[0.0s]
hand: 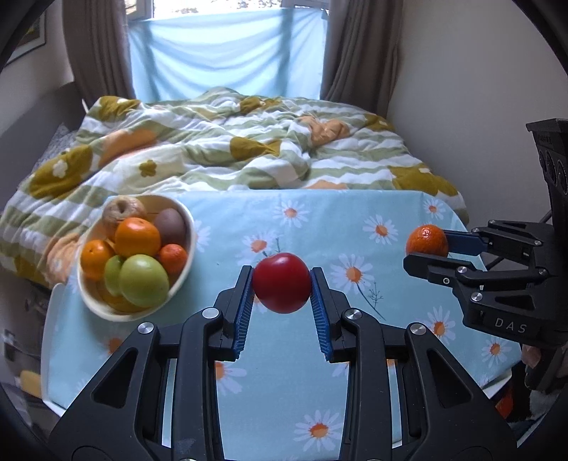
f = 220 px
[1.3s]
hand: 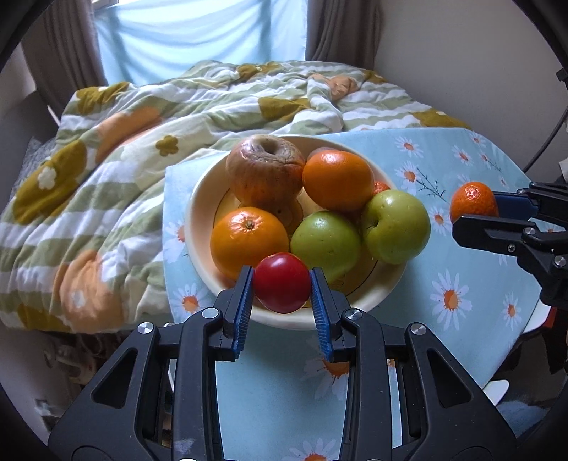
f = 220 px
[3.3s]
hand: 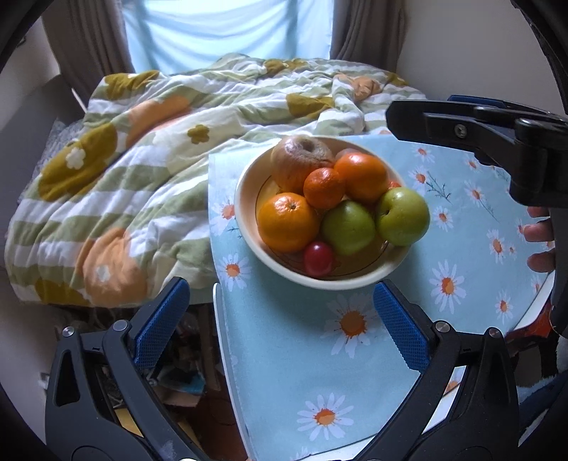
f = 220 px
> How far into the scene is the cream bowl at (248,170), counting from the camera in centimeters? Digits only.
24.0
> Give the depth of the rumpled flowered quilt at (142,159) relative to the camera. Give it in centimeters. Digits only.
50.2
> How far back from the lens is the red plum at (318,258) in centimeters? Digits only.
18.2
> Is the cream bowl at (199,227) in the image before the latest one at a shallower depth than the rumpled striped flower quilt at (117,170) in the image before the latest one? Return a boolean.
true
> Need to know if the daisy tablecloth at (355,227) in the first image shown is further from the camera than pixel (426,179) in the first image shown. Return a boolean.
false
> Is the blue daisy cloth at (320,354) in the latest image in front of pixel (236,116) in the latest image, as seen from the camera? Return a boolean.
true
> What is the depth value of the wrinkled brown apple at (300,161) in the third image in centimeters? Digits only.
20.4
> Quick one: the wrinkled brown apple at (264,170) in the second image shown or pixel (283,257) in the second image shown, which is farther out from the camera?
wrinkled brown apple at (264,170) in the second image shown
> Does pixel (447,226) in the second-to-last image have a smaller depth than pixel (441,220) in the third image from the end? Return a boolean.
true
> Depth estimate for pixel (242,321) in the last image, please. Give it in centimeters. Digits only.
18.6
